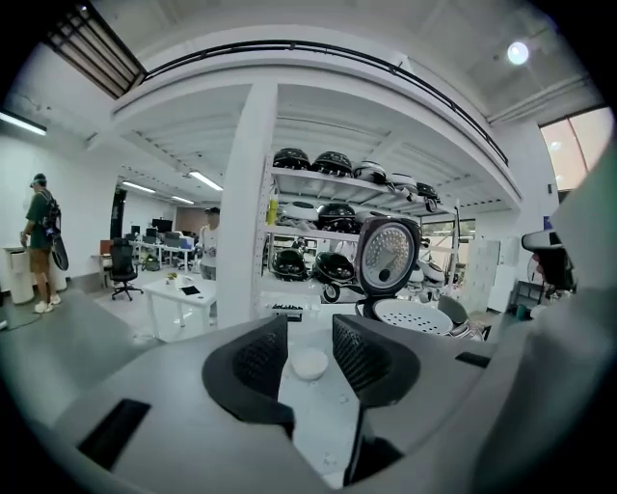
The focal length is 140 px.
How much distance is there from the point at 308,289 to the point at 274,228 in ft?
1.73

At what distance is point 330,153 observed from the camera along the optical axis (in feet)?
3.23

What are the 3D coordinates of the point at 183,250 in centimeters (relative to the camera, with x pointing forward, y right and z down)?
(377.8, -392.4, 12.0)

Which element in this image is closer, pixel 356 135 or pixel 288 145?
pixel 356 135

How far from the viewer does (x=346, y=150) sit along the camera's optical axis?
2.13m

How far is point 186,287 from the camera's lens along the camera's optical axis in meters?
1.26

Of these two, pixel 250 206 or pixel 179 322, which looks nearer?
pixel 250 206

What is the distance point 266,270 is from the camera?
55.59 inches

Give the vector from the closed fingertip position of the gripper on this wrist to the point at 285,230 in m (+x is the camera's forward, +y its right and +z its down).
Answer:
(0.896, -0.166, -0.168)

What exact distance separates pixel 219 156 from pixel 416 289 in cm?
385.1

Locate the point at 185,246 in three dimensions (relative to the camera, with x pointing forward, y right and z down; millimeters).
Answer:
(3813, -3872, -1)

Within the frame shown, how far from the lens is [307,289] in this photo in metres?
1.09

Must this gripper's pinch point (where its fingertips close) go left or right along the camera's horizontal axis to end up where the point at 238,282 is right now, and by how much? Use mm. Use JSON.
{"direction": "left", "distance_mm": 481}

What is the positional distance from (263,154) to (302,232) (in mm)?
632

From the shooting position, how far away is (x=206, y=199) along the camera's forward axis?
512.5 cm

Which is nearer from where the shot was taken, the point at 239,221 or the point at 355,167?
the point at 239,221

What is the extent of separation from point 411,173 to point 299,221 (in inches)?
113.24

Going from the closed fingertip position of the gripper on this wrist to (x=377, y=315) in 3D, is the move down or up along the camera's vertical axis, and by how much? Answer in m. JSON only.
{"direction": "down", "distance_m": 0.134}

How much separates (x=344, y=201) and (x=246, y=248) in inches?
47.96

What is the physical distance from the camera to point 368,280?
0.47m

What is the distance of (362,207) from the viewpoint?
5.510 ft

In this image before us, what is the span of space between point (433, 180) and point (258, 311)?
3.91m

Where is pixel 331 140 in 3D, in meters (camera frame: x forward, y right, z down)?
(1.931, 0.347, -1.624)

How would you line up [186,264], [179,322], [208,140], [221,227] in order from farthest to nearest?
1. [186,264]
2. [208,140]
3. [179,322]
4. [221,227]

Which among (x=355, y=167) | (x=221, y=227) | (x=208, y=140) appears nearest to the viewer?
(x=221, y=227)

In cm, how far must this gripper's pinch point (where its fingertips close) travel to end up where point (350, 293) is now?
104.8

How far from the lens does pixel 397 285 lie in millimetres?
500
